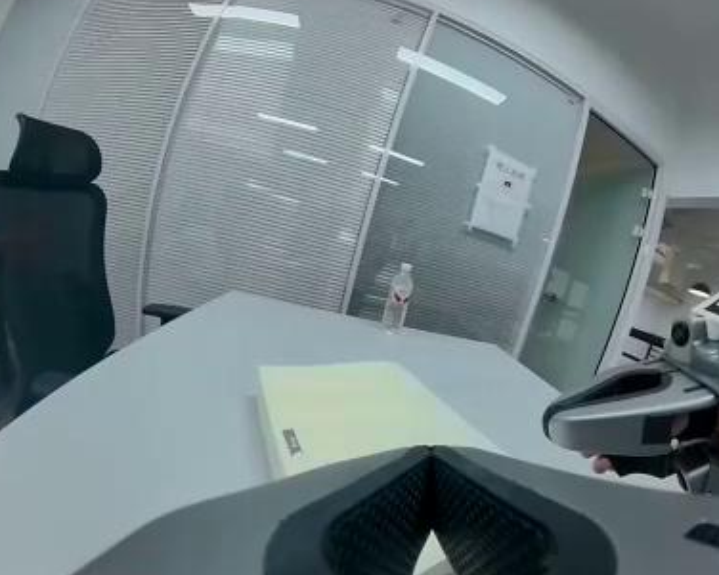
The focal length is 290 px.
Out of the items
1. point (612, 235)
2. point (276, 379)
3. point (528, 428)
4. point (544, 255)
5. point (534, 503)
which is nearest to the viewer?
point (534, 503)

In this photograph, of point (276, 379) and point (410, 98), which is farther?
point (410, 98)

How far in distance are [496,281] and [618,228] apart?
1.32m

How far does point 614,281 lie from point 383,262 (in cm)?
182.5

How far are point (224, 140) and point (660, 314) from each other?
4622 mm

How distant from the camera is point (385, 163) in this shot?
4.540 feet

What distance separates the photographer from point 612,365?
1566 mm

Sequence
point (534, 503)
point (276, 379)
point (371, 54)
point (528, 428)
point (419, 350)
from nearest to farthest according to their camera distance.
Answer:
point (534, 503)
point (276, 379)
point (528, 428)
point (419, 350)
point (371, 54)

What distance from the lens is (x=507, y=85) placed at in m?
1.32

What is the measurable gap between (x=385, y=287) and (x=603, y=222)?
1.85m

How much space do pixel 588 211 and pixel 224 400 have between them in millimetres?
2449

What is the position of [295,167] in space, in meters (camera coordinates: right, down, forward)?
(-0.321, -0.578, 1.379)

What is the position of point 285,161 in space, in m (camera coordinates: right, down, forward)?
(-0.369, -0.605, 1.374)

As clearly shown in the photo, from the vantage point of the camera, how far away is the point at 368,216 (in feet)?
4.65

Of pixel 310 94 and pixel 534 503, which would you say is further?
pixel 310 94

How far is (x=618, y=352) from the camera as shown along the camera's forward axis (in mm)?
1565

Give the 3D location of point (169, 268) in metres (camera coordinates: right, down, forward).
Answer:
(-0.981, -0.106, 1.430)

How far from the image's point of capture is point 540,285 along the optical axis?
151.0cm

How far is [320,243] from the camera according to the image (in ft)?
4.73

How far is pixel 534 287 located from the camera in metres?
1.51

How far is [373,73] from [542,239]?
4.296 feet

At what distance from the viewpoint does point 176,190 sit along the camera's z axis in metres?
1.37

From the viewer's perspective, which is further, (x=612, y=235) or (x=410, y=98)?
(x=612, y=235)
